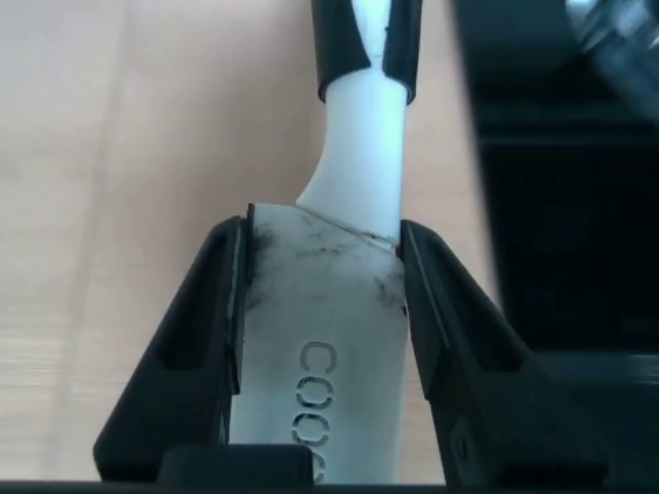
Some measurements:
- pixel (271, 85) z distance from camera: 28.3 cm
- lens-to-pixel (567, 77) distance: 28.1 cm
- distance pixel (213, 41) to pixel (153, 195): 12.0 cm
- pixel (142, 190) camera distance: 25.3 cm
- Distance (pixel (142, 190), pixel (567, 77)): 26.2 cm
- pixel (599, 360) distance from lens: 22.5 cm
